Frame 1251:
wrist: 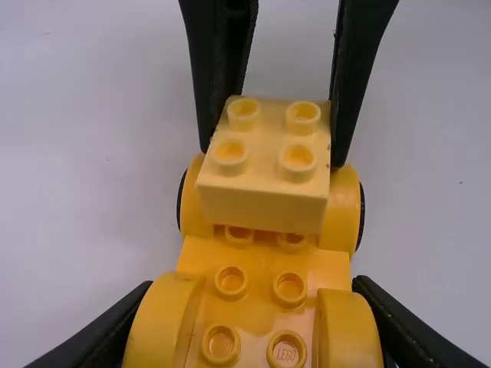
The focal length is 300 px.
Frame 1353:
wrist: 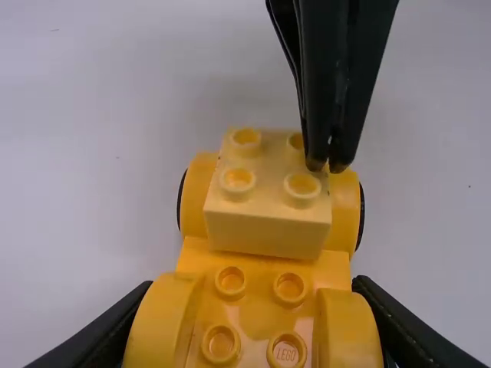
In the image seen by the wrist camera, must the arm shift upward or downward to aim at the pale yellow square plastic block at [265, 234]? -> up
